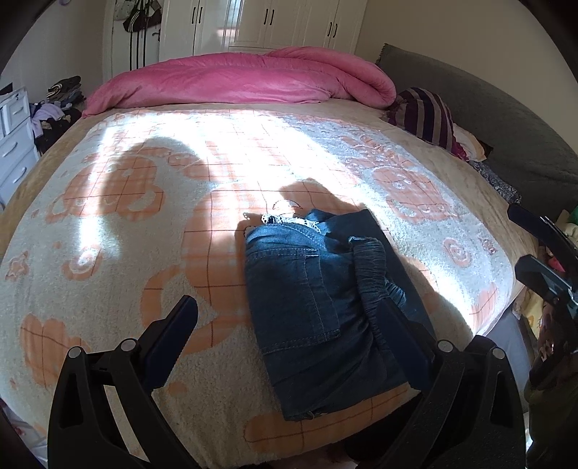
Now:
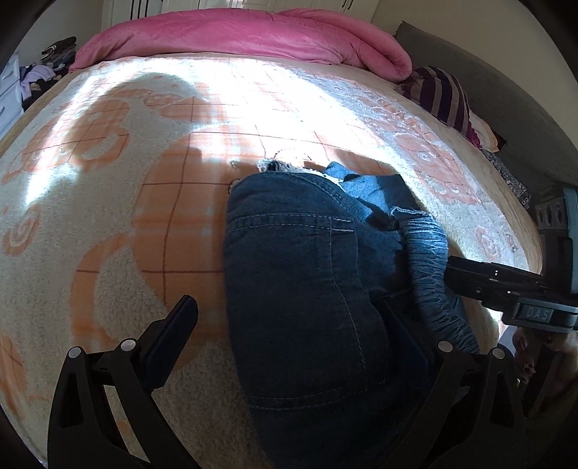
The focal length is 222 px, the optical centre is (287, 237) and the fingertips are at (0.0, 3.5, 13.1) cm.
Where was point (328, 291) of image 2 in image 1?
[304, 290]
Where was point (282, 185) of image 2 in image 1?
[277, 232]
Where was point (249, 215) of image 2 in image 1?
[259, 251]
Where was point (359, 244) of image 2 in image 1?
[321, 263]
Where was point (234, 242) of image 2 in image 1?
[251, 267]
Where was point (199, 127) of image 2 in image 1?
[216, 186]
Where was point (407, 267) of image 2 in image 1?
[354, 273]
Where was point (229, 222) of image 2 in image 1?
[248, 255]
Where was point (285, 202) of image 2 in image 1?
[279, 242]
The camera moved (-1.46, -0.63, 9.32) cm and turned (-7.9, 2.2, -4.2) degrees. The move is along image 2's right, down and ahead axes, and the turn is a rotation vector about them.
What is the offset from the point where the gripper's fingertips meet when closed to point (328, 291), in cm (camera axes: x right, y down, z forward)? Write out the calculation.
Match in image 1: (304, 290)
Lens distortion: small
Corrected for the turn = (304, 290) rotated by (7.9, -2.2, 4.2) degrees = (292, 259)
Shift in x = 292 - 328 = -36 px
Pixels from centre = 292 - 287 = 5 px
Depth = (focal length * move right - pixels from centre * move ahead) / shift = (222 * (-1.46) - 5 * 9.32) / (-36) = (-324.12 - 46.6) / (-36) = -370.72 / (-36) = 10.3 cm
Right of the camera = (x - centre x) * depth / focal length = (328 - 287) * 10.3 / 222 = 1.9 cm
Down from the camera = (y - centre y) * depth / focal length = (291 - 237) * 10.3 / 222 = 2.5 cm
From the fingertips = (right, down, depth) - fingertips = (1.9, 2.5, 10.3) - (0.0, 3.5, 13.1) = (1.9, -1.0, -2.8) cm
Is that point where the fingertips would close? maybe
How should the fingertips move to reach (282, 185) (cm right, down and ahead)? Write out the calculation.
Match in image 1: (277, 232)
Lens distortion: too large to triangulate
Depth by eye ~ 12.4 cm
Right of the camera = (x - centre x) * depth / focal length = (282 - 287) * 12.4 / 222 = -0.3 cm
Down from the camera = (y - centre y) * depth / focal length = (185 - 237) * 12.4 / 222 = -2.9 cm
From the fingertips = (right, down, depth) - fingertips = (-0.3, -2.9, 12.4) - (0.0, 3.5, 13.1) = (-0.3, -6.4, -0.7) cm
Is that point where the fingertips would close? no
